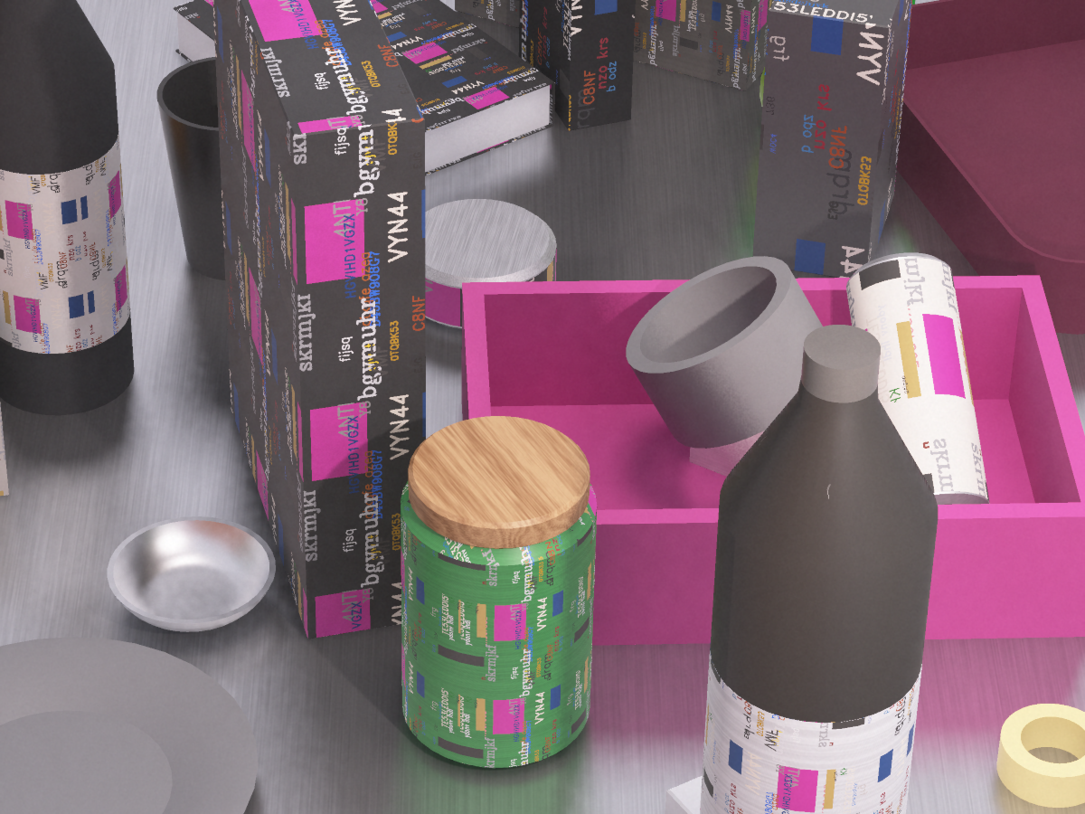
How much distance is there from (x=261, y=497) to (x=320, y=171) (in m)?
0.287

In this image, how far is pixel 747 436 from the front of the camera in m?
1.702

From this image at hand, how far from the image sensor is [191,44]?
6.887ft

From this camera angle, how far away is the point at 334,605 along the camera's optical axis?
167.4 cm

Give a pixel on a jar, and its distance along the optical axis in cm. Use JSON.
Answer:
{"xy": [497, 591], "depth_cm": 154.1}

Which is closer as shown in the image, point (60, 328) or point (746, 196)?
point (60, 328)

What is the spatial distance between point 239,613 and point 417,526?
0.155 meters

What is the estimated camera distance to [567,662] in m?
1.584

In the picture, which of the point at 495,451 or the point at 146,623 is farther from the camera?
the point at 146,623

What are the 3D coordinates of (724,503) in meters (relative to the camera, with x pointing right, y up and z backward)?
(0.073, -0.039, -1.394)

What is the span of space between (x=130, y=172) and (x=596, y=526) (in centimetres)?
54.2

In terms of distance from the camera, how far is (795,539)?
1365 mm

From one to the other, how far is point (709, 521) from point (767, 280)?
0.156 metres

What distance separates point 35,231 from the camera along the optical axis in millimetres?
1753

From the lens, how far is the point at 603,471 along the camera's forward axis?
5.864 ft

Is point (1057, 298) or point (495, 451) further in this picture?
point (1057, 298)

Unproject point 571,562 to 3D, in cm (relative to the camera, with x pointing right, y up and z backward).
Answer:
(1.3, -6.9, -154.9)

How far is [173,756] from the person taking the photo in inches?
63.27

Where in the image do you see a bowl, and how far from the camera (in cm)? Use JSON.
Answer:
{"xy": [191, 572], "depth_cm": 171.5}
